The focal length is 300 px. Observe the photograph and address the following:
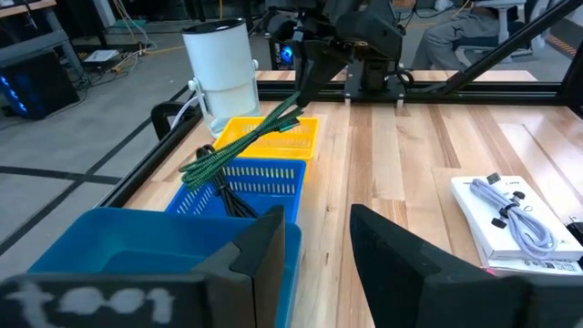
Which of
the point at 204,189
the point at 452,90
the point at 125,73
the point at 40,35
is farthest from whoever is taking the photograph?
the point at 125,73

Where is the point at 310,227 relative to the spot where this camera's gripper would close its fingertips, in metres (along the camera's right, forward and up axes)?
(0.011, 0.271, -0.059)

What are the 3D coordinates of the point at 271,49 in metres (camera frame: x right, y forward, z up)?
(-0.206, 2.697, 1.074)

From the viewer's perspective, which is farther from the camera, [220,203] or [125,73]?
[125,73]

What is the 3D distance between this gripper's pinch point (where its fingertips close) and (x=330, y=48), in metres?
0.270

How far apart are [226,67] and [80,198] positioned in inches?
72.21

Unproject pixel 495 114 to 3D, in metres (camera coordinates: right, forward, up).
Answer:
(0.389, 0.564, 0.101)

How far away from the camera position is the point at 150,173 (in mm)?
496

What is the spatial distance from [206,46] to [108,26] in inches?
236.31

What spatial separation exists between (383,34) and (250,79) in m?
0.289

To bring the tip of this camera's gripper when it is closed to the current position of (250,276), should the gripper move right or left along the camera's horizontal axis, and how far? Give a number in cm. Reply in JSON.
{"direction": "left", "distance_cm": 1.9}

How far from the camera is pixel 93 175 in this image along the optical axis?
1990 mm

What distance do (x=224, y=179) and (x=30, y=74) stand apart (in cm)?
334.6

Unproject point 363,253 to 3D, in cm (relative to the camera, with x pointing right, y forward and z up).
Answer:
(2.2, 9.0, -2.7)

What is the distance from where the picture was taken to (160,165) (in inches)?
20.29

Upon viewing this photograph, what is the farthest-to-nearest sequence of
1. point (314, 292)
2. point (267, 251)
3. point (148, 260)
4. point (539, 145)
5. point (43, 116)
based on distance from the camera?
point (43, 116) > point (539, 145) > point (148, 260) > point (314, 292) > point (267, 251)

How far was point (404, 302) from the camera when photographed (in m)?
0.067

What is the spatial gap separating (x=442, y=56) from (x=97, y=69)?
3.939 m

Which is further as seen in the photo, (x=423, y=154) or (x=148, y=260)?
(x=423, y=154)

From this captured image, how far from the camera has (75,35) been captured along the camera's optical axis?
429.6cm

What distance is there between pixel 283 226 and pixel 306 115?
545 millimetres

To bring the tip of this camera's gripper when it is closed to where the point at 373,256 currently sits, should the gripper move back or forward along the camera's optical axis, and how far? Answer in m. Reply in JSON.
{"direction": "back", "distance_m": 0.026}

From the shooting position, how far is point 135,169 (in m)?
0.483

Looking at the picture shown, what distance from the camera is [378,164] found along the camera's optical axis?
47.0 cm

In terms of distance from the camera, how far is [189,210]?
37.8 centimetres

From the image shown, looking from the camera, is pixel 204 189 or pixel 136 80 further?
pixel 136 80

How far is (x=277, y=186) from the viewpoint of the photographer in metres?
0.421
